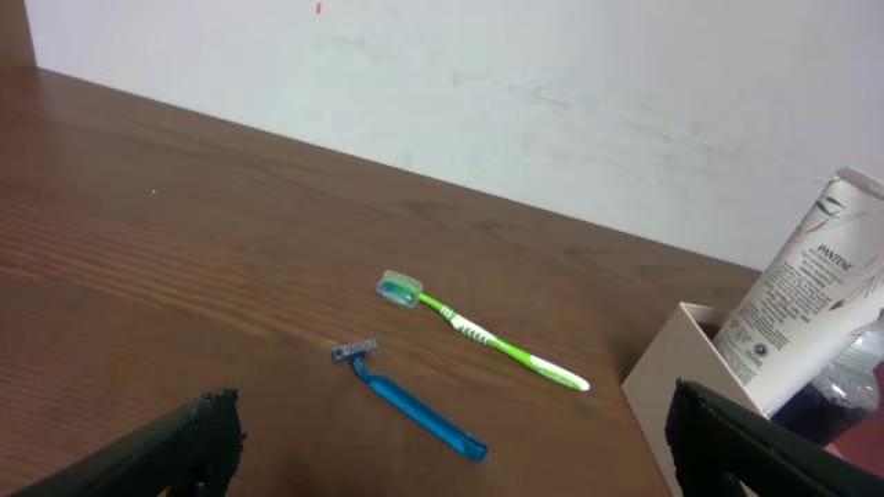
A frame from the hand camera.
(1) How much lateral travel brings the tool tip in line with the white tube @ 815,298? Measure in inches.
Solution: 7.8 in to the right, roughly.
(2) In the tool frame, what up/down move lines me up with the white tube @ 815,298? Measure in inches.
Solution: For the arm to point straight at the white tube @ 815,298, its up/down shift in the gripper frame is 2.2 in down.
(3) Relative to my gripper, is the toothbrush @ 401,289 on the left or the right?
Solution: Going by the photo, left.
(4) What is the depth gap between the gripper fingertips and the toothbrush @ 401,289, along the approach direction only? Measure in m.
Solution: 0.252 m or so.
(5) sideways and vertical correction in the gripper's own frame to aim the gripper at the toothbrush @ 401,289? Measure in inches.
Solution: Go 1.4 in to the left and 4.8 in down.
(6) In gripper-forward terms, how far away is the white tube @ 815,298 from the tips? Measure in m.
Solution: The white tube @ 815,298: 0.130 m.
